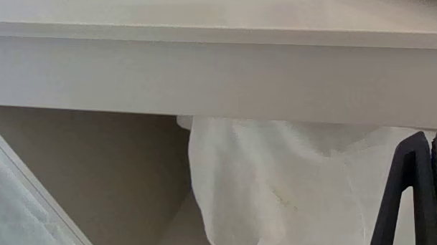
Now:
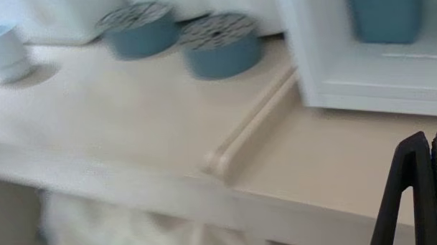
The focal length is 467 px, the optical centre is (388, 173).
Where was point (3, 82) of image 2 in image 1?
out of view
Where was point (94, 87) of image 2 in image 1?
out of view
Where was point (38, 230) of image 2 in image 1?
out of view
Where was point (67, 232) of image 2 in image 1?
out of view
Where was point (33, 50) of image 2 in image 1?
out of view
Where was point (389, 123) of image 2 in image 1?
out of view
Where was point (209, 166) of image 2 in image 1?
out of view
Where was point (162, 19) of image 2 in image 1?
out of view
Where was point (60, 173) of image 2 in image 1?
out of view
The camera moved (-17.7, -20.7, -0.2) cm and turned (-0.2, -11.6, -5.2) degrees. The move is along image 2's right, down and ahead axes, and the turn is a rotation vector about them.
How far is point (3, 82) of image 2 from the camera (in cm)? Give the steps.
In image 1: out of view, so can't triangulate
Estimated depth: about 76.0 cm
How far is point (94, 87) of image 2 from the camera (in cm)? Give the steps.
In image 1: out of view, so can't triangulate
Estimated depth: about 71.0 cm
